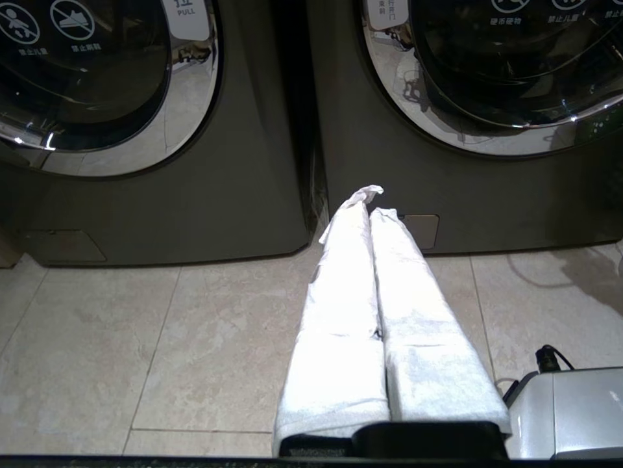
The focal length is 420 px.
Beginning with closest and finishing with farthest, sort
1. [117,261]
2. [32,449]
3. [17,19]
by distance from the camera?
[17,19]
[32,449]
[117,261]

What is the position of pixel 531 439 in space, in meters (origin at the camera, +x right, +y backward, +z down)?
(0.266, -0.492, 0.248)

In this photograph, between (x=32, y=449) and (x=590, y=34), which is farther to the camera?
(x=32, y=449)

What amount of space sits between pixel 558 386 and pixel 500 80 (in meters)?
0.45

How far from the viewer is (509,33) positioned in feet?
1.91

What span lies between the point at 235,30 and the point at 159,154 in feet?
0.86

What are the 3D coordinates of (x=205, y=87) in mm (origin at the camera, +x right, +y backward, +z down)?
(-160, -646, -221)

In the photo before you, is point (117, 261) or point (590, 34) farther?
point (117, 261)

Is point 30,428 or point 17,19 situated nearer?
point 17,19

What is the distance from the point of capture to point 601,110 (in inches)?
25.45

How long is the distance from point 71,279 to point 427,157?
34.19 inches

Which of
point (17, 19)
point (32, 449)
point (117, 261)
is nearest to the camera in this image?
point (17, 19)

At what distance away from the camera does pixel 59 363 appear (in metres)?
0.90

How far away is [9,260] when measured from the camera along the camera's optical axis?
103.8 centimetres

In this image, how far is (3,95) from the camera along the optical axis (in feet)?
2.22

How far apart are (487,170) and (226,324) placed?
617mm

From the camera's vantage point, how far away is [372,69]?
622 millimetres

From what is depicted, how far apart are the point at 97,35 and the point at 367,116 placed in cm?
40.9

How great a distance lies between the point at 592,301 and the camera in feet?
2.81

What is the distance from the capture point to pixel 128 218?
0.87 meters

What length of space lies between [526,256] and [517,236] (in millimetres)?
75

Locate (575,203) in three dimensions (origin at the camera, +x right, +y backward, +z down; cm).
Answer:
(53.4, -82.8, -6.2)

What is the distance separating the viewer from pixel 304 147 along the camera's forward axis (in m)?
0.83
